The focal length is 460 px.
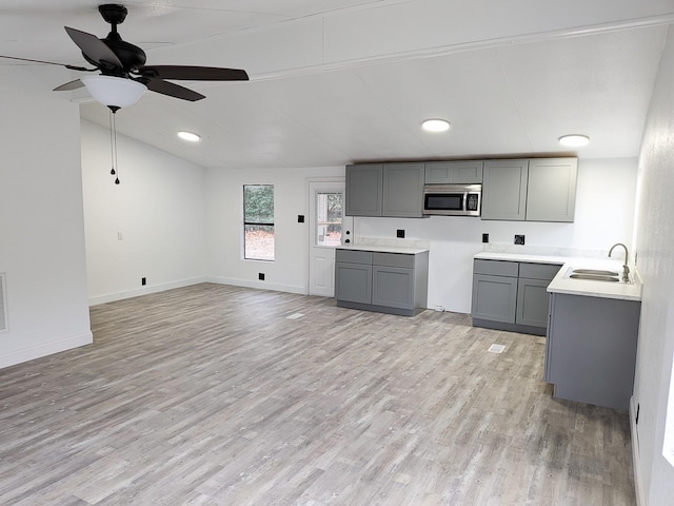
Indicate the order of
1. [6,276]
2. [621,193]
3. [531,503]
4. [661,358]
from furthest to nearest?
[621,193]
[6,276]
[531,503]
[661,358]

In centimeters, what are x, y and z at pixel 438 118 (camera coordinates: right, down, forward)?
(96, -126, 434)

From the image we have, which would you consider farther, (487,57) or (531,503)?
(487,57)

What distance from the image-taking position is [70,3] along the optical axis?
2.51 metres

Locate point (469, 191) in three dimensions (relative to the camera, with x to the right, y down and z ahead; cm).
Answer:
(157, -73, 548)

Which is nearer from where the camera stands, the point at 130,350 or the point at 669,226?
the point at 669,226

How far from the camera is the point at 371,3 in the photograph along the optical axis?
2.78 metres

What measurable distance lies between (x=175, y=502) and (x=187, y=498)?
6 centimetres

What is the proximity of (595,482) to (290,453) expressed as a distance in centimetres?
162

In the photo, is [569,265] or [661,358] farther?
[569,265]

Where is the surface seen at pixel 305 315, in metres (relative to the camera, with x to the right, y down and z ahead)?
(-0.39, 0.79, 5.82)

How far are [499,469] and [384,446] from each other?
25.3 inches

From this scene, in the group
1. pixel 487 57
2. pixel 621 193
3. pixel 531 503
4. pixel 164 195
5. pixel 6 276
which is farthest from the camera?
pixel 164 195

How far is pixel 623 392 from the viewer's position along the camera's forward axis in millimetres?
3201

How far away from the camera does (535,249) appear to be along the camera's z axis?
547cm

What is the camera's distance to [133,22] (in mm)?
2885

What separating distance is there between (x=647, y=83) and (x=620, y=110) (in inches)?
22.1

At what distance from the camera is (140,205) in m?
6.79

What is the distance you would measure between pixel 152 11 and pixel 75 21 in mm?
526

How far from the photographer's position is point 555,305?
11.0 ft

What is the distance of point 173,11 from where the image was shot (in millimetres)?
2732

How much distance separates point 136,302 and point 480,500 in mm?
5558

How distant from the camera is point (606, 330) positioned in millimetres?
3193
